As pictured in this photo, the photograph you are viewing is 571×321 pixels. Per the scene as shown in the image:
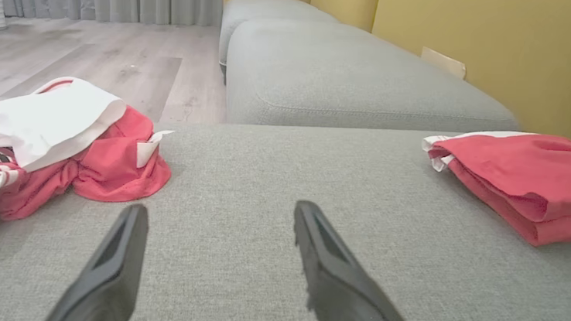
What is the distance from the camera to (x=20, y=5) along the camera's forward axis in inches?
129.04

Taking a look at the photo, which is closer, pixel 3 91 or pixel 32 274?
pixel 32 274

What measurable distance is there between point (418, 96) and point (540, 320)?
600mm

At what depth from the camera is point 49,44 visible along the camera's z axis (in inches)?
94.89

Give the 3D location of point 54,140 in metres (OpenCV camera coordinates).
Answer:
(-0.188, -0.017, 0.283)

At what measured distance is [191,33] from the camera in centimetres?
324.3

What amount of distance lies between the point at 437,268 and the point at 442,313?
41 millimetres

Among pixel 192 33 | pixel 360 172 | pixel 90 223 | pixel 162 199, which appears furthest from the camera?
pixel 192 33

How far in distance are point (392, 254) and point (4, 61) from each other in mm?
2464

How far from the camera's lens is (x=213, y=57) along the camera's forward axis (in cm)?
248.0

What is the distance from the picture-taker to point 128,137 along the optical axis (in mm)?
356

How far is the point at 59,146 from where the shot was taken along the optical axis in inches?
11.29

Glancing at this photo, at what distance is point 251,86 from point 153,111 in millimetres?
831

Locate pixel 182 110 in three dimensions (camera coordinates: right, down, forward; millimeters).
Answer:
(-436, -212, 1567)

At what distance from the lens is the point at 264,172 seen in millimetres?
381

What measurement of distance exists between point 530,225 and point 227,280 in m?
0.245

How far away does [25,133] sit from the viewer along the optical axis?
0.907ft

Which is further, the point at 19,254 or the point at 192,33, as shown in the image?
the point at 192,33

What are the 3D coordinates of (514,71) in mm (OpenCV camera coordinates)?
(500, -195, 928)

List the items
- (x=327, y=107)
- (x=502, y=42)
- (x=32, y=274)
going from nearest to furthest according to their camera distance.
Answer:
1. (x=32, y=274)
2. (x=327, y=107)
3. (x=502, y=42)

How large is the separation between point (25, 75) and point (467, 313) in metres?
2.173

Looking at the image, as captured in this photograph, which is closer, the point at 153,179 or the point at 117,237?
the point at 117,237

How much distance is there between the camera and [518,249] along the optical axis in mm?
324
